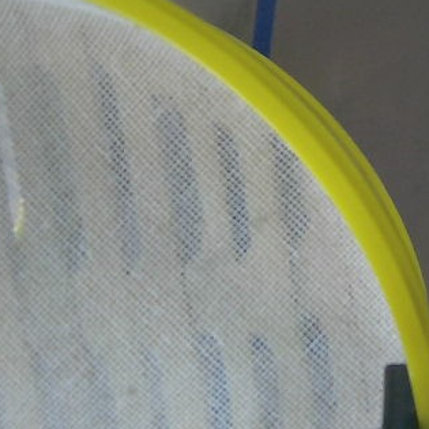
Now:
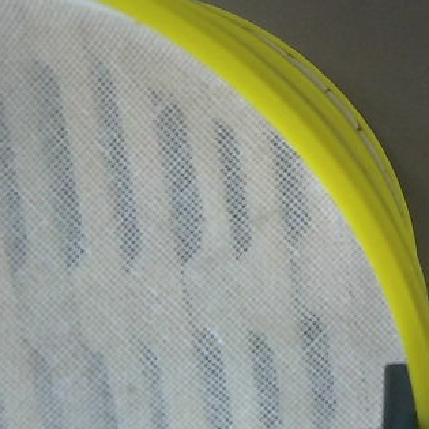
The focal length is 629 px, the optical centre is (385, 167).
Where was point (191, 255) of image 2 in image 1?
moved
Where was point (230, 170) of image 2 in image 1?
moved
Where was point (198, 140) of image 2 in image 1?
moved
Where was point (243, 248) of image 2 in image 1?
moved
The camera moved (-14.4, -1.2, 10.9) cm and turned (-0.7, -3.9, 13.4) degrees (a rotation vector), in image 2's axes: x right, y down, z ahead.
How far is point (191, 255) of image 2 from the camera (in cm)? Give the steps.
Same point in image 1: it moved, so can't triangulate
Depth by eye ≈ 15.5 cm
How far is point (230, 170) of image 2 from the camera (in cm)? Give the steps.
Same point in image 1: it moved, so can't triangulate
Depth by eye ≈ 14.9 cm
